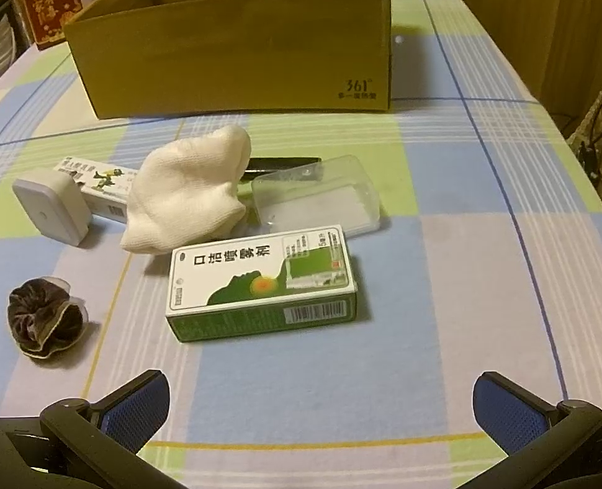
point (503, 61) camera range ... 0.51 metres
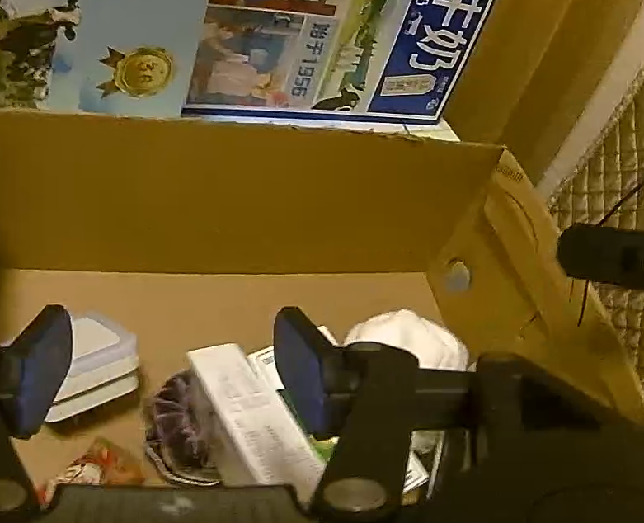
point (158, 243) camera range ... 0.36 metres
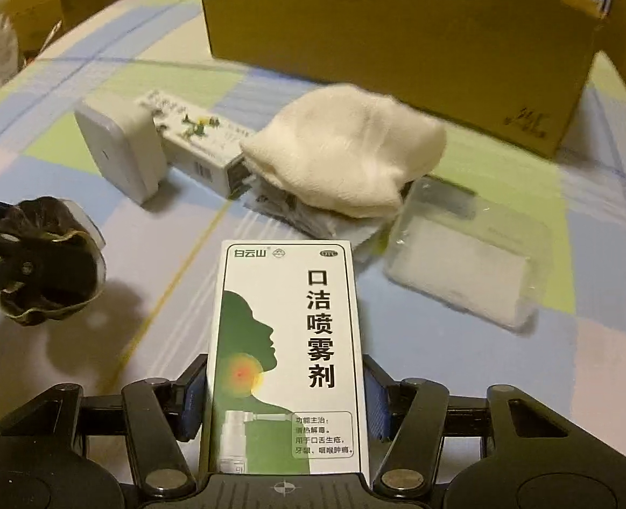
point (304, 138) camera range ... 0.21 metres
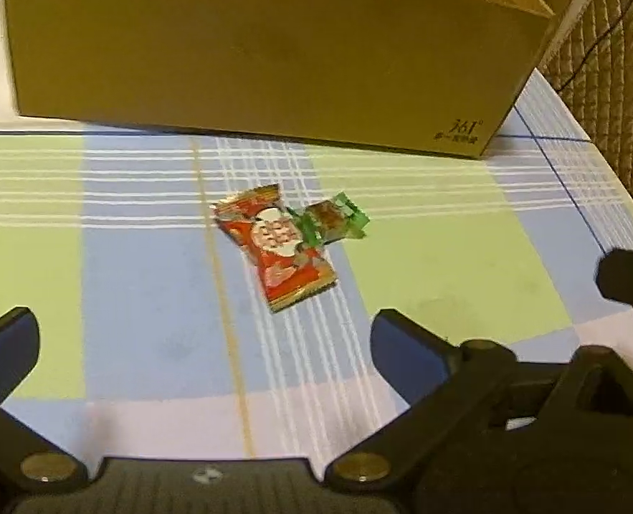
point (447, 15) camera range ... 0.28 metres
